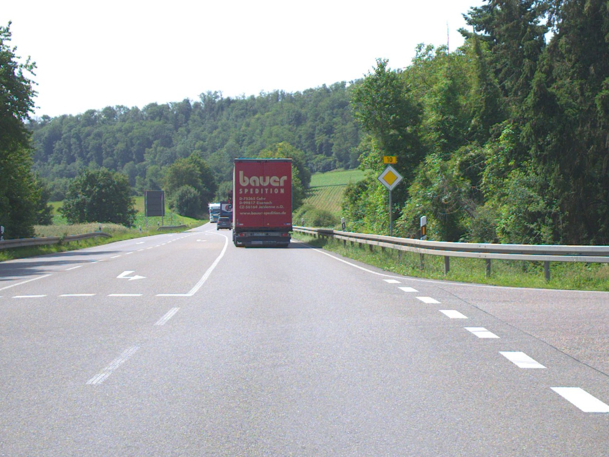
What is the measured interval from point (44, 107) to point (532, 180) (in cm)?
2980

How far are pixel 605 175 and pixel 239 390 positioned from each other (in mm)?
33273

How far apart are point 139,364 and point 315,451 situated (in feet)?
15.8

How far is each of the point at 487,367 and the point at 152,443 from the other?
4.98 m

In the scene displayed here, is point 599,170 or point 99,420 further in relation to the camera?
point 599,170

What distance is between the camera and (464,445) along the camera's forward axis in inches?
353

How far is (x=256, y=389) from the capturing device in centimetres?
1159

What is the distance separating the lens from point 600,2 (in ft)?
135

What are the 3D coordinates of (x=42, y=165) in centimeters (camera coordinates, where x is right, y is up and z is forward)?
(-1435, 345, 7856)

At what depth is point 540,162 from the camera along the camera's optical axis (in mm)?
44331

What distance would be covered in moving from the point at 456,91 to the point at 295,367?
180 feet

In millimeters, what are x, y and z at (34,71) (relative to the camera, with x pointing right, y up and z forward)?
(-12169, 7053, 64679)

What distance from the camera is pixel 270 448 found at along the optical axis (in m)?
8.75

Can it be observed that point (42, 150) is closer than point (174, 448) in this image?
No

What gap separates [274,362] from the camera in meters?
13.6

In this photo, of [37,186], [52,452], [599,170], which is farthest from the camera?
[37,186]

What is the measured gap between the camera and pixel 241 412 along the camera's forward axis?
10.4 metres

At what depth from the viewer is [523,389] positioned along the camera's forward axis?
11722 millimetres

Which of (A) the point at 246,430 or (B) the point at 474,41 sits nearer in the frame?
(A) the point at 246,430

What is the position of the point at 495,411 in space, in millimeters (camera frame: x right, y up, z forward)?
(1398, -1333, 10450)

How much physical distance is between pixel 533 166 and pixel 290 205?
1975cm

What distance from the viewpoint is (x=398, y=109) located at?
6840 cm

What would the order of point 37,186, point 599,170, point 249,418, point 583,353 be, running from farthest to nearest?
point 37,186, point 599,170, point 583,353, point 249,418
